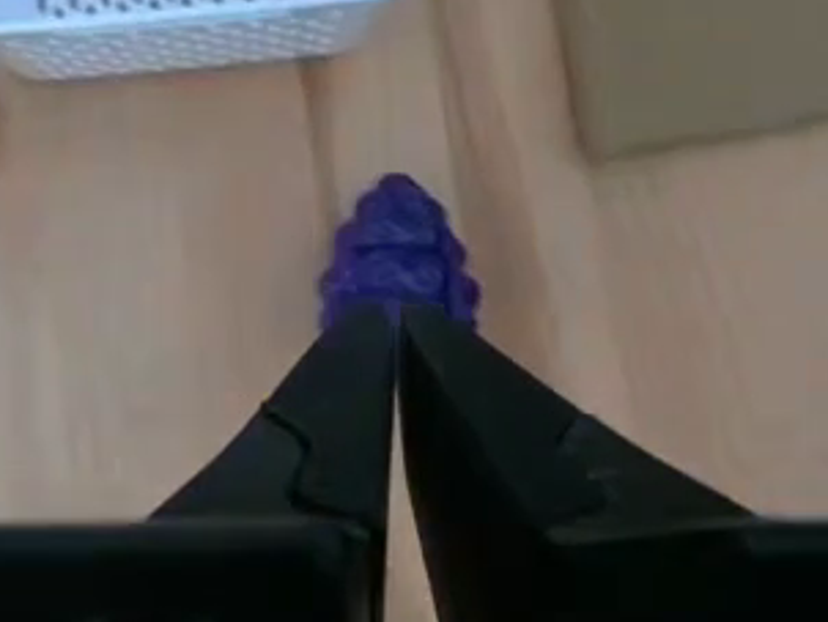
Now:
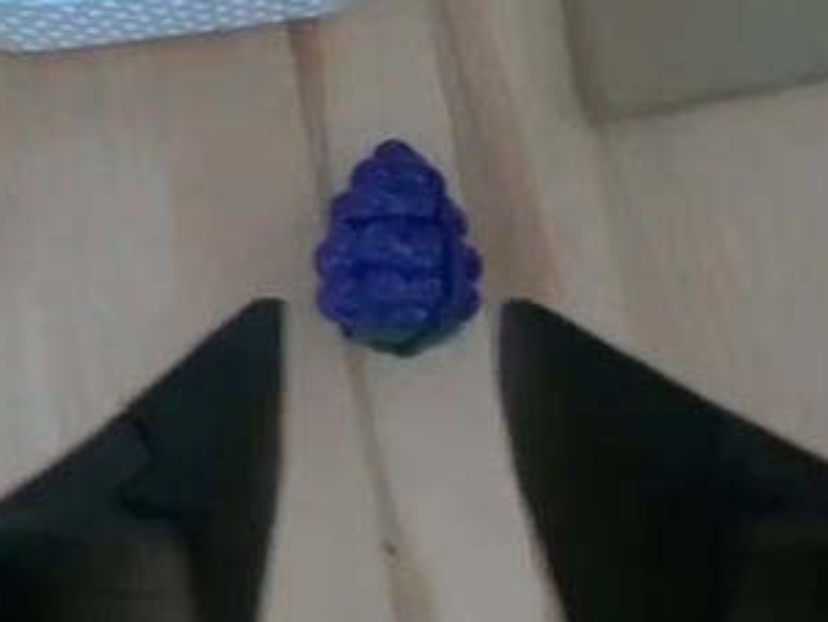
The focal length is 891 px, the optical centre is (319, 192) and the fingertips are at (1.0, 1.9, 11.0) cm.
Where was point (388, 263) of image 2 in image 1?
[390, 289]
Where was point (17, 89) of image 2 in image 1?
[41, 115]
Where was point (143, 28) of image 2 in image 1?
[163, 61]
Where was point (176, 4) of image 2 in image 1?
[196, 38]
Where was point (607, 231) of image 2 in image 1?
[600, 266]
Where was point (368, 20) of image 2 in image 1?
[376, 57]
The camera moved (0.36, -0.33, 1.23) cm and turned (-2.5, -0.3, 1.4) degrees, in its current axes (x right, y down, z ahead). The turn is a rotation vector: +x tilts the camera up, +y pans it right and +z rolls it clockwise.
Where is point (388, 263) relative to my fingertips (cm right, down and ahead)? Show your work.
Same point in image 1: (390, 289)
Lens distortion: small
With the camera's turn undone = (390, 289) rotated by (2.5, 0.3, -1.4) degrees = (396, 248)
Parallax in y = 248 - 263 = -15 px
Pixels from centre = 248 - 192 = 56 px
Depth = (focal length * move down - pixels from centre * move ahead) / parallax = (891 * (-0.33) - 56 * 1.23) / (-15) = (-294.03 - 68.88) / (-15) = -362.91 / (-15) = 24.2 cm
Right of the camera = (x - centre x) * depth / focal length = (388 - 319) * 24.2 / 891 = 1.9 cm
Down from the camera = (y - centre y) * depth / focal length = (263 - 192) * 24.2 / 891 = 1.9 cm
Offset = (right, down, depth) - fingertips = (1.9, 1.9, 24.2) - (1.0, 1.9, 11.0) = (0.9, 0.0, 13.2) cm
Is that point where the fingertips would close? no
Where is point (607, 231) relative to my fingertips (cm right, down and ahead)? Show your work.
Same point in image 1: (600, 266)
Lens distortion: small, but there's too little parallax to triangulate reliably
Estimated depth ~ 29.8 cm
Right of the camera = (x - centre x) * depth / focal length = (607 - 319) * 29.8 / 891 = 9.6 cm
Down from the camera = (y - centre y) * depth / focal length = (231 - 192) * 29.8 / 891 = 1.3 cm
Offset = (right, down, depth) - fingertips = (9.6, 1.3, 29.8) - (1.0, 1.9, 11.0) = (8.6, -0.6, 18.8) cm
Is that point where the fingertips would close? no
